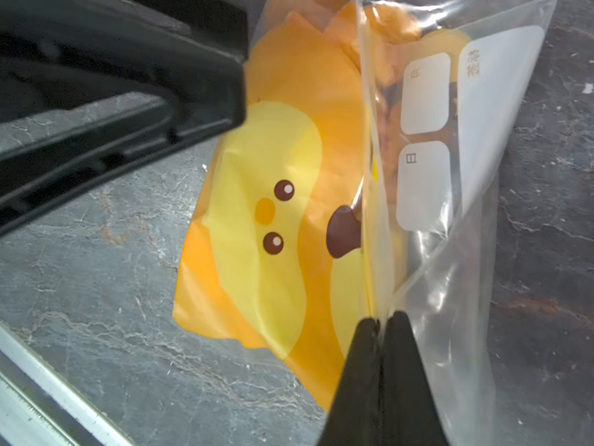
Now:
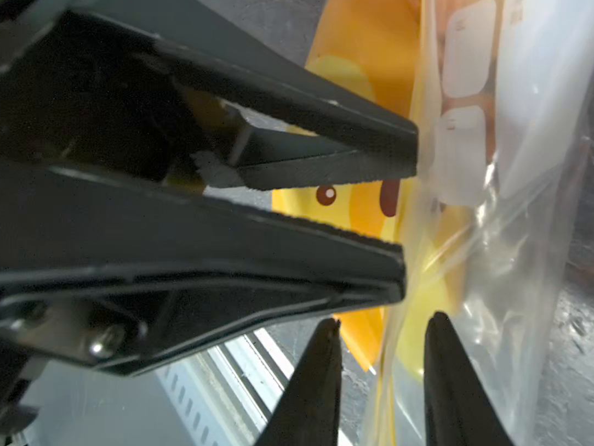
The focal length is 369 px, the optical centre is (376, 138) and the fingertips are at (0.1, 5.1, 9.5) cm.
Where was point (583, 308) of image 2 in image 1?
[503, 340]
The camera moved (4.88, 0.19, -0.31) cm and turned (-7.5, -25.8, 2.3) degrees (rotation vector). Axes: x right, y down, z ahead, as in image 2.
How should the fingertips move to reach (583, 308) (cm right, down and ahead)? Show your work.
In image 1: (503, 340)
Lens distortion: small
Corrected for the turn = (503, 340) rotated by (7.5, 25.8, -2.3) degrees = (732, 323)
Parallax in x = 732 - 583 = 149 px
Pixels from centre = 732 - 376 = 356 px
Depth = (focal length * move right - pixels from centre * move ahead) / parallax = (369 * 4.88 - 356 * (-0.31)) / 149 = (1800.72 - (-110.36)) / 149 = 1911.08 / 149 = 12.8 cm
Right of the camera ~ 7.2 cm
Down from the camera ~ 5.5 cm
Offset = (right, down, depth) - fingertips = (7.2, 5.5, 12.8) - (0.1, 5.1, 9.5) = (7.1, 0.4, 3.3) cm
Would the fingertips close on that exact spot? no
